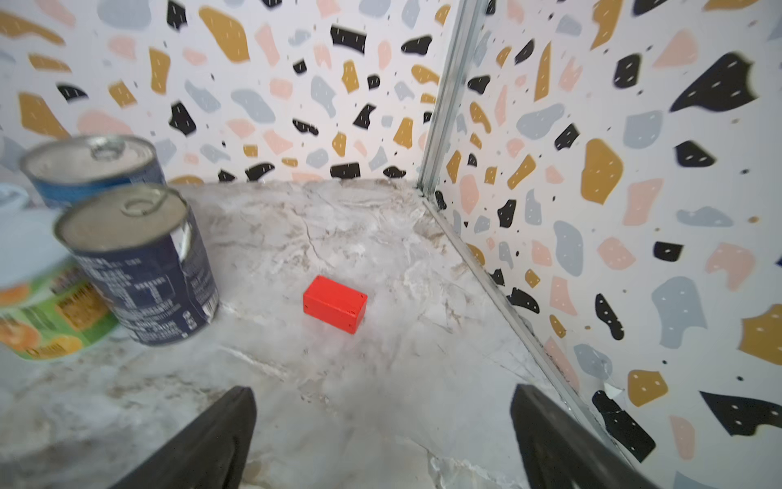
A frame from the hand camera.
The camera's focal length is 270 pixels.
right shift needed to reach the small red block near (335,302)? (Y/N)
N.
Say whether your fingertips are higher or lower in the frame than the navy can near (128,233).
Lower.
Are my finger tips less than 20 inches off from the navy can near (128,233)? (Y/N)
Y.
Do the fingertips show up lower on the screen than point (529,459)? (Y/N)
N.
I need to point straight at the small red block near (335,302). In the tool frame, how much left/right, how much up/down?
Left 0.050 meters, down 0.080 meters.
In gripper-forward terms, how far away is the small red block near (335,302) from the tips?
Approximately 0.151 meters.
